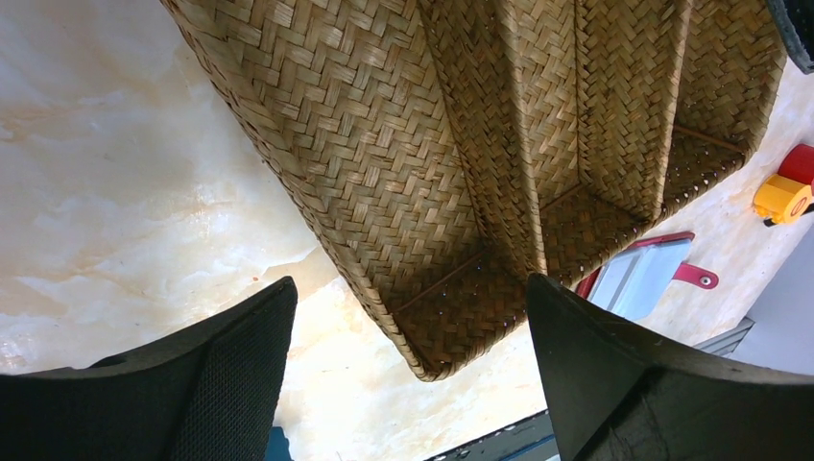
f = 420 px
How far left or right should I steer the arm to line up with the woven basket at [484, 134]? 3.1 cm to the right to line up with the woven basket.
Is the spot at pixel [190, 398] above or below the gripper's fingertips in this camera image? The spot at pixel [190, 398] appears below the gripper's fingertips in the camera image.
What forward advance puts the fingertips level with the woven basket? Close to 7.0 cm.
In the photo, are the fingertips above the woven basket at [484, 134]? No.
